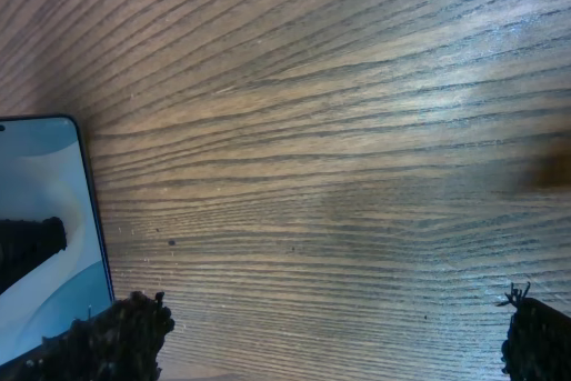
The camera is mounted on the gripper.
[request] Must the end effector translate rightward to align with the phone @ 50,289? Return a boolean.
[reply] false
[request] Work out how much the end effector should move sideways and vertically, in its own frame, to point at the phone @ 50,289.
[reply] In the gripper frame, pointing the fingers straight at the phone @ 50,289 calls for a shift of 182 millimeters left and 82 millimeters down.
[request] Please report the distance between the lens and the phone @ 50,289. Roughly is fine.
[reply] The camera is 224 millimeters from the phone @ 50,289.
